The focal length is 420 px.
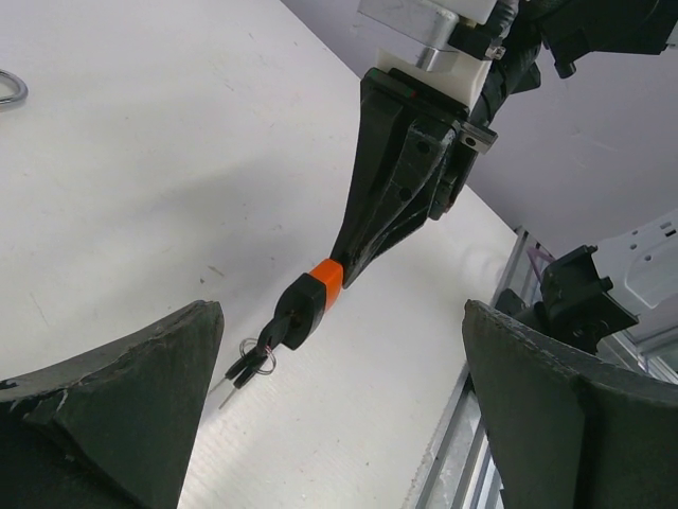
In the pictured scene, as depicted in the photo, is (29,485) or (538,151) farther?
(538,151)

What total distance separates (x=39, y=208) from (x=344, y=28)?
23.93 inches

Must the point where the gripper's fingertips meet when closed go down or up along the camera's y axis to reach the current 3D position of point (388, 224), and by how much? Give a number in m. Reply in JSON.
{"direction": "up", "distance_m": 0.039}

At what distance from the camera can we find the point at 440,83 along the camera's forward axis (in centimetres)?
21.2

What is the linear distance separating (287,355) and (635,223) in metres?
0.61

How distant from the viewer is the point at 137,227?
324 millimetres

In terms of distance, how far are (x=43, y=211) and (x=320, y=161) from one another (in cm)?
29.9

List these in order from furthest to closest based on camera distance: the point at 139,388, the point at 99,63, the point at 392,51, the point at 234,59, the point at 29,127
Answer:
1. the point at 234,59
2. the point at 99,63
3. the point at 29,127
4. the point at 392,51
5. the point at 139,388

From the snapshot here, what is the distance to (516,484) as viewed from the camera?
10.2 cm

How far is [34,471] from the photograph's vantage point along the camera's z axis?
6.4 centimetres

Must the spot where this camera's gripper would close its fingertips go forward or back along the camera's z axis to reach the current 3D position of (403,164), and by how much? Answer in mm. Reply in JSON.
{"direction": "forward", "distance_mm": 81}

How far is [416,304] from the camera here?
1.492 ft

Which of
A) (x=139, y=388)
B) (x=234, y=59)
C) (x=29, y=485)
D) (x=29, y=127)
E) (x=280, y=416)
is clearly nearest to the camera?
(x=29, y=485)

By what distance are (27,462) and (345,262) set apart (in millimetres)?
218

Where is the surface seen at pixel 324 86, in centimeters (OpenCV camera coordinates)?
(-2.2, -25.9, 62.4)

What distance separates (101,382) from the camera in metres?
0.08

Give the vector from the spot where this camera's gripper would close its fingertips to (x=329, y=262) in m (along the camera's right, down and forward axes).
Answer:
(-0.006, -0.016, 0.104)

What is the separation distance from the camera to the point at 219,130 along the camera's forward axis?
17.32 inches

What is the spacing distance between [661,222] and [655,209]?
1.058 feet

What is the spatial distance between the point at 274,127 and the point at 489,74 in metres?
0.30

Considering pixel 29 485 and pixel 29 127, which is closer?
pixel 29 485

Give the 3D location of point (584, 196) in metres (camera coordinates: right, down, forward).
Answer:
(0.398, -0.101, 0.669)

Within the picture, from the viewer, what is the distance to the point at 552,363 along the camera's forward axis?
0.09m

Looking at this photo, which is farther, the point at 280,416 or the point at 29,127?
the point at 29,127

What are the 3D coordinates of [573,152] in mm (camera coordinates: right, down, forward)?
(368, -167, 648)

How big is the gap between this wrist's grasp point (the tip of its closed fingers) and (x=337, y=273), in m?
0.10

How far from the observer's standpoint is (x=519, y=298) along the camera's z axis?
1.880 ft
